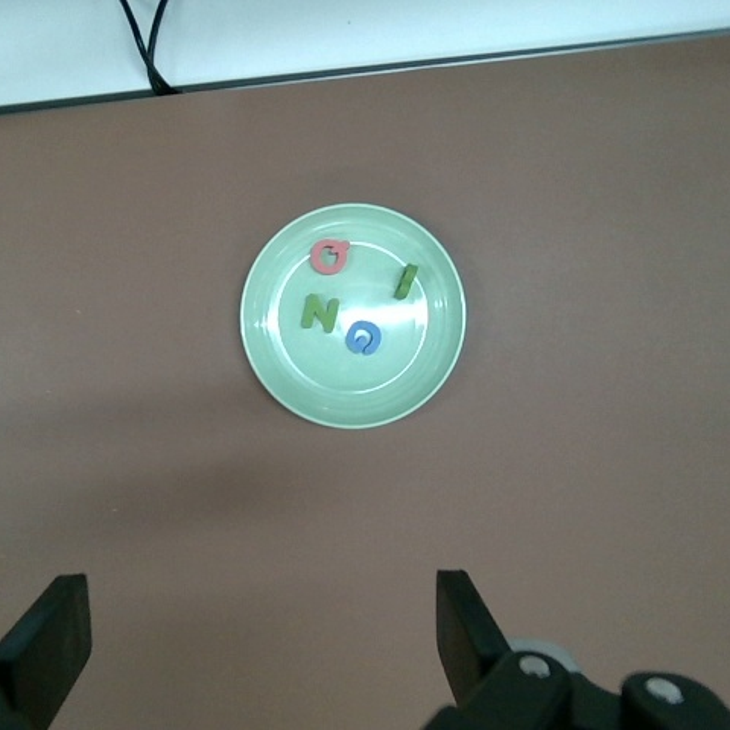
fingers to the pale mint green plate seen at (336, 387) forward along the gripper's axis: 37.4 centimeters
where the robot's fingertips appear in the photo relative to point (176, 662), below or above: Above
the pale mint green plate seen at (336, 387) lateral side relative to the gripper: Right
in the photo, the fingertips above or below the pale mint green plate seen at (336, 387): Below
